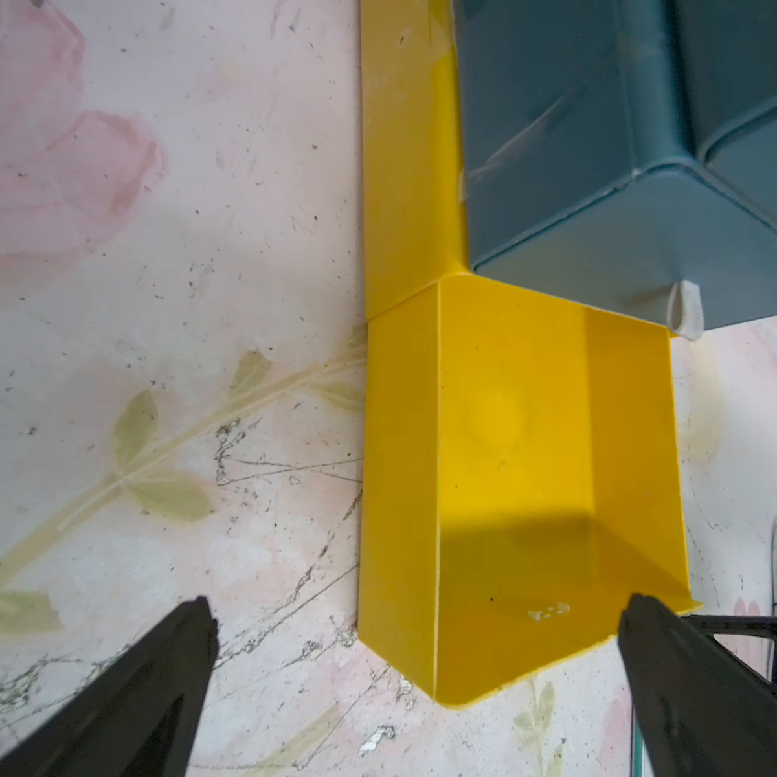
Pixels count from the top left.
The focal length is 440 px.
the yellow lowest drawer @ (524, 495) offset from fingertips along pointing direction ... 0.143 metres
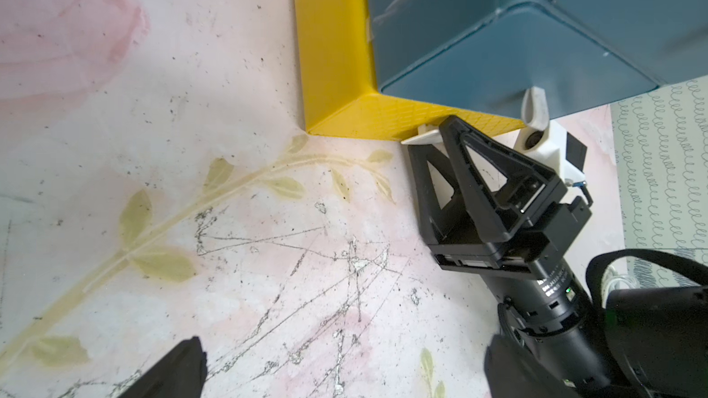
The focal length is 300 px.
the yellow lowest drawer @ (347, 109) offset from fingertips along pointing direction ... 0.109 metres
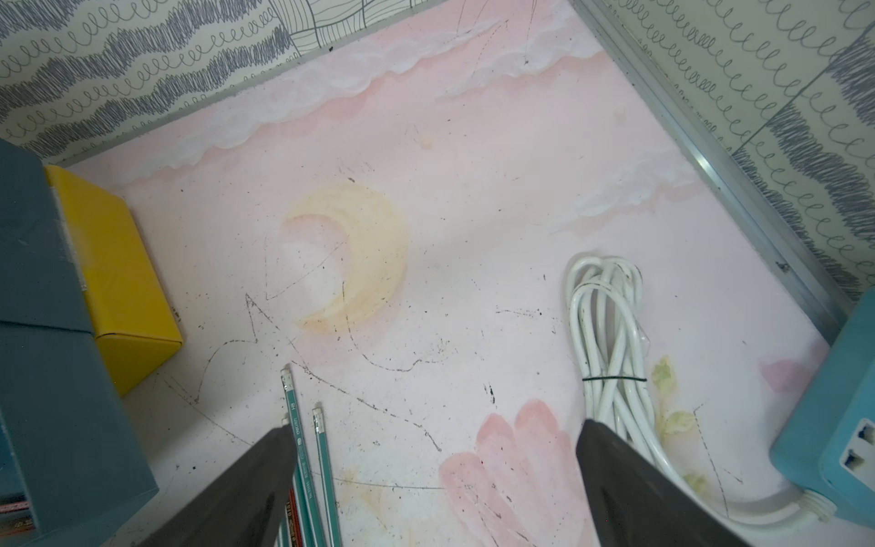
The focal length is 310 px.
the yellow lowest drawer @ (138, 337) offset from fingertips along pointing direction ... 0.143 metres
